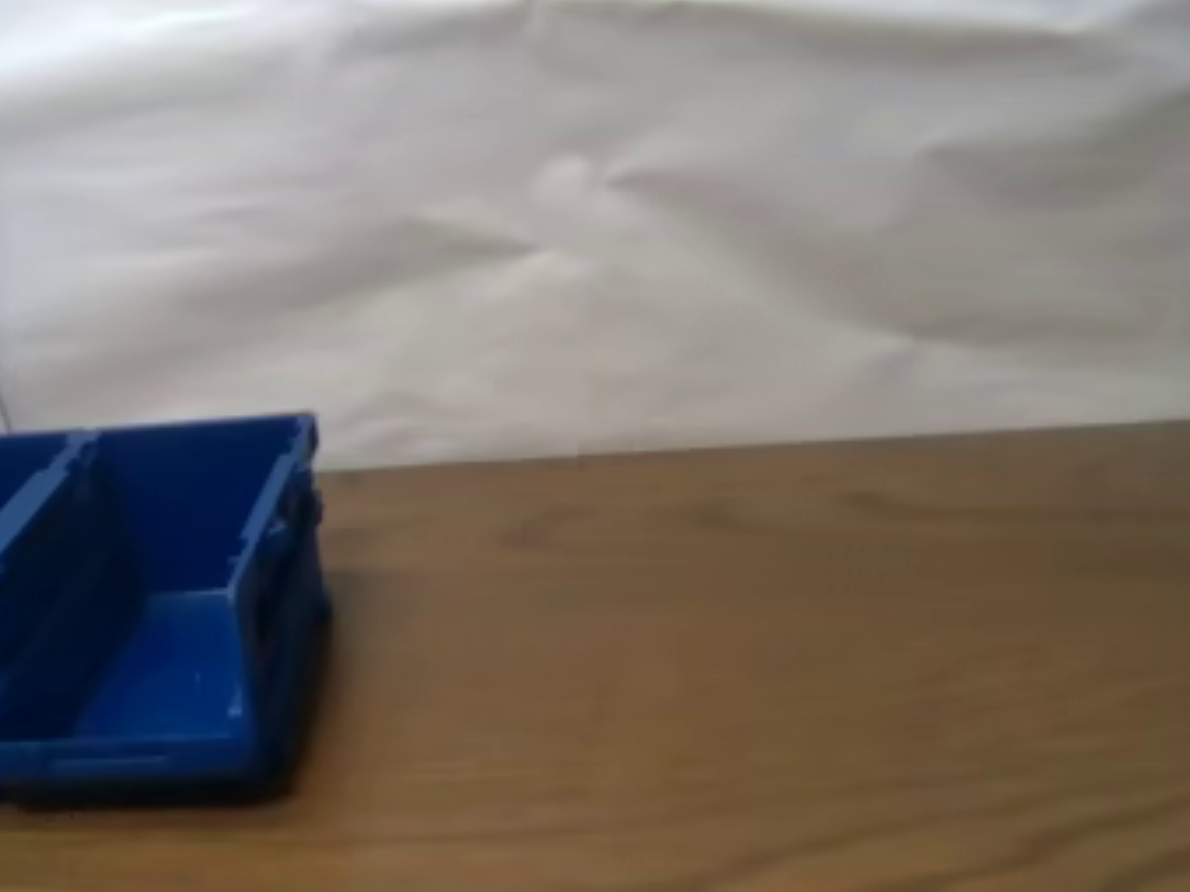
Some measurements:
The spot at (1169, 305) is 6.6 centimeters above the table.
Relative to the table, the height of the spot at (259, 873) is 0.0 centimeters.
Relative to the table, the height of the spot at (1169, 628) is 0.0 centimeters.
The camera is 25.0 centimeters above the table.
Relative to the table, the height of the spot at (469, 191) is 14.2 centimeters.
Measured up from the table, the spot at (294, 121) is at 17.9 centimeters.
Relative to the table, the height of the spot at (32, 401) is 5.3 centimeters.
